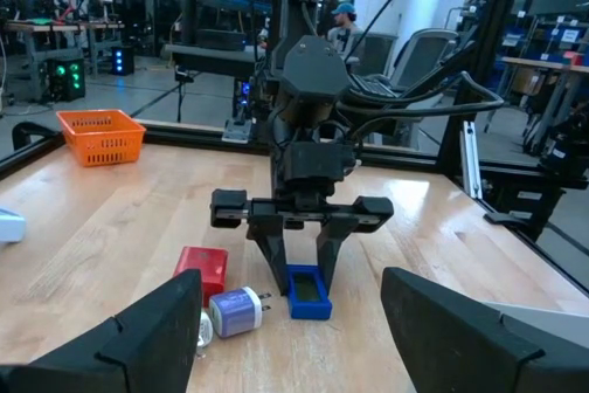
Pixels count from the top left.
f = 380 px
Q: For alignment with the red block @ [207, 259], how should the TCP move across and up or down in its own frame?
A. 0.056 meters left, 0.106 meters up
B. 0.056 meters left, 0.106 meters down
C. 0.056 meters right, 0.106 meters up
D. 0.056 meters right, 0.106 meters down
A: B. 0.056 meters left, 0.106 meters down
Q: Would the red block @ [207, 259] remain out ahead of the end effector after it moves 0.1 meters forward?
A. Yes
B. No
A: A. Yes
